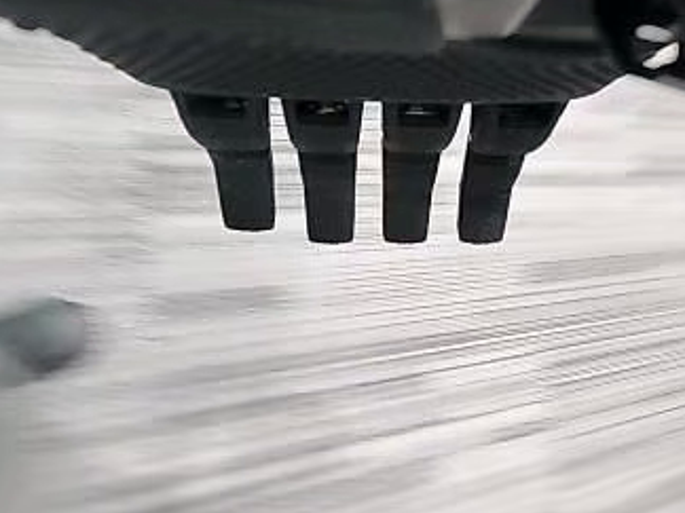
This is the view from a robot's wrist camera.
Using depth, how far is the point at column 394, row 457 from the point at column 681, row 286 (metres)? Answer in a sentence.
The real-world distance between the point at column 394, row 457 and the point at column 681, row 286 is approximately 0.578 metres.
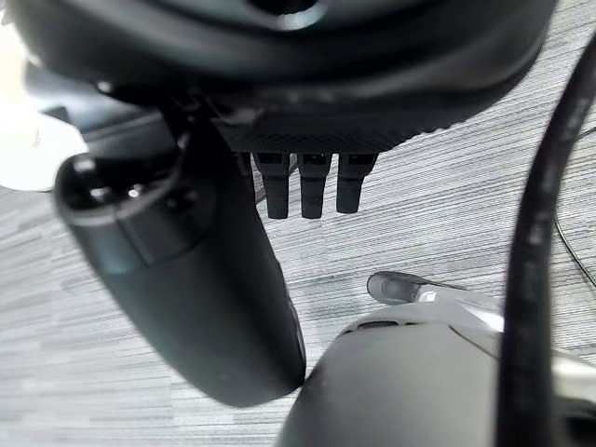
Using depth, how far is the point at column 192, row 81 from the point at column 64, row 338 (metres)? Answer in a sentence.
The real-world distance between the point at column 192, row 81 and the point at column 64, row 338 is approximately 1.331 metres.
